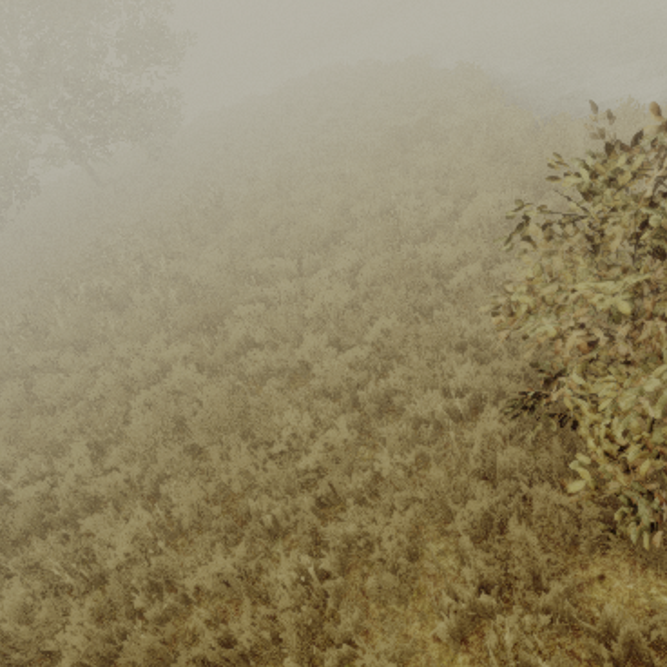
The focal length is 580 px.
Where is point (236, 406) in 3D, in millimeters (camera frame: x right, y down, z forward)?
(-1251, 968, 7509)

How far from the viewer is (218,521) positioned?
592 centimetres

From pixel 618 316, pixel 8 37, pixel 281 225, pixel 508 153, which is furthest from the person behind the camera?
pixel 8 37

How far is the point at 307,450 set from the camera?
6.46 meters

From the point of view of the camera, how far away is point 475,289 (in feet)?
23.4

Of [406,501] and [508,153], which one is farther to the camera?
[508,153]

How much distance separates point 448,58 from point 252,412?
2169 cm

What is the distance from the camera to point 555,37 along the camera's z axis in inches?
801

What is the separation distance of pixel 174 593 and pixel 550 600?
11.8ft

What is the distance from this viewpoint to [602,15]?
67.5 ft

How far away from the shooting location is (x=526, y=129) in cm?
1241

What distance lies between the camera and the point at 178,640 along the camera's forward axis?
4.83 metres

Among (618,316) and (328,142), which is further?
(328,142)

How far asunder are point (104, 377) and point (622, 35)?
56.6ft

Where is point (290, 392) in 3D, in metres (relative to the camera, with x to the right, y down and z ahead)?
(-0.53, 0.75, 7.22)

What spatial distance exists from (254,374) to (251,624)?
12.8 feet

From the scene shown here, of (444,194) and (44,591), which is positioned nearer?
(44,591)

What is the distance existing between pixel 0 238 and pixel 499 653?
26374 mm

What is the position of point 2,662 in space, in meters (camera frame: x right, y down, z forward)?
(-3.15, 3.15, 5.44)

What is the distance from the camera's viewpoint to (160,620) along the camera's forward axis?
5.31m

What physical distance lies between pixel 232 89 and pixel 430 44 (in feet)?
78.1

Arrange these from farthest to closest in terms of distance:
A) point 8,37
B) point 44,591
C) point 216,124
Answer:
point 216,124 > point 8,37 > point 44,591

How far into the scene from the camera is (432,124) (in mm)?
14973
